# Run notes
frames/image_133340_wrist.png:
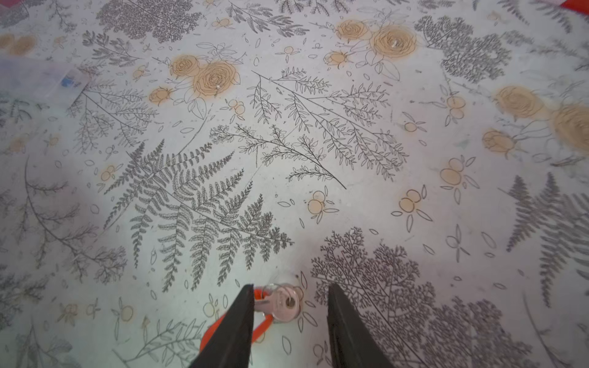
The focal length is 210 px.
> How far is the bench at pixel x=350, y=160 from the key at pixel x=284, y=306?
103 millimetres
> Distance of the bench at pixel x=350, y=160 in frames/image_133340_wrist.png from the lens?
155 millimetres
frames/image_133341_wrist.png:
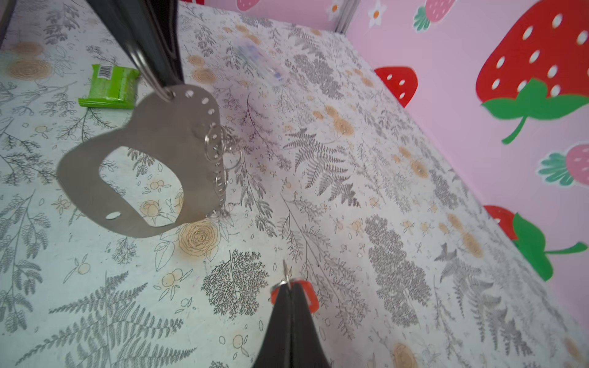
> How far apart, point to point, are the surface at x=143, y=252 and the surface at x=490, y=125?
623 millimetres
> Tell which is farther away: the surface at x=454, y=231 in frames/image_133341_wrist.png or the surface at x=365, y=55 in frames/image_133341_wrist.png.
The surface at x=365, y=55 in frames/image_133341_wrist.png
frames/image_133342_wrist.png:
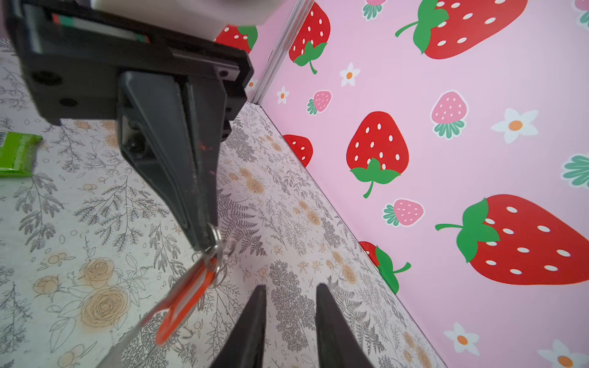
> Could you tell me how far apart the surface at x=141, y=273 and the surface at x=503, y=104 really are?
689 millimetres
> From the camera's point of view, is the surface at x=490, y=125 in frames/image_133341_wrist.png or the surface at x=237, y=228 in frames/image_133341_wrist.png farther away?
The surface at x=490, y=125 in frames/image_133341_wrist.png
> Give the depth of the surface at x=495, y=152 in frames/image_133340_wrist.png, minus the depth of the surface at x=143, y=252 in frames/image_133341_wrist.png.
-50 millimetres
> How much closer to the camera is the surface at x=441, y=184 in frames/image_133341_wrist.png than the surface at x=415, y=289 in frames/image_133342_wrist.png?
118 millimetres
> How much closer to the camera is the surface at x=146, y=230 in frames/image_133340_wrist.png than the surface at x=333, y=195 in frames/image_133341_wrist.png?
153 millimetres
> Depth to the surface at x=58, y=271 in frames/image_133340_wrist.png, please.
150 millimetres
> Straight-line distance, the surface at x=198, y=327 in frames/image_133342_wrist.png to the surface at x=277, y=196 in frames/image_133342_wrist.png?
303 millimetres
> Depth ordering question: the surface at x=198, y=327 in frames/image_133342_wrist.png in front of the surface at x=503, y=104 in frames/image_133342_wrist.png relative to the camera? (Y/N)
Y
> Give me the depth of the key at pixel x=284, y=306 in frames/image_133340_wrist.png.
124 millimetres
